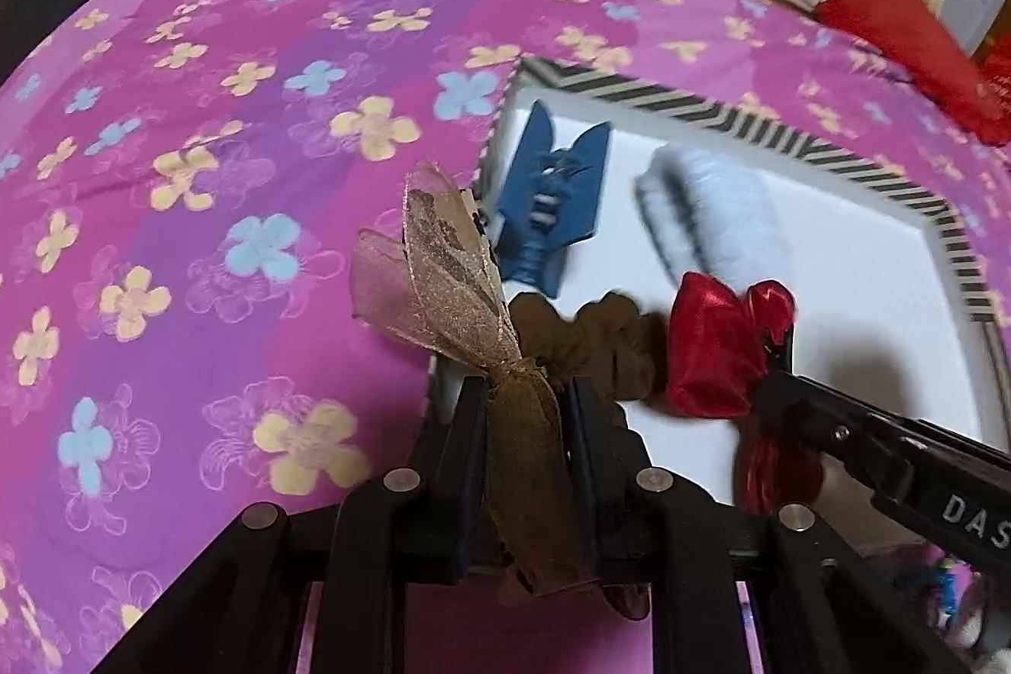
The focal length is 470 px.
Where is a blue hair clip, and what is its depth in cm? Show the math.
Position in the image: (553, 189)
Edge pixels: (504, 187), (596, 215)
Size in the image = √((596 - 504)² + (215 - 187)²) = 96 px
Actual size ≈ 3.3 cm
Distance from the camera = focal length · actual size / size in the image = 470 · 3.3 / 96 = 16.2 cm
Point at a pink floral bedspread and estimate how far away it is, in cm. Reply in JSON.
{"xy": [146, 355], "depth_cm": 14.6}
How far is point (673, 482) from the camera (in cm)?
7.7
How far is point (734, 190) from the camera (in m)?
0.190
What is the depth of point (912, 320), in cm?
22.2
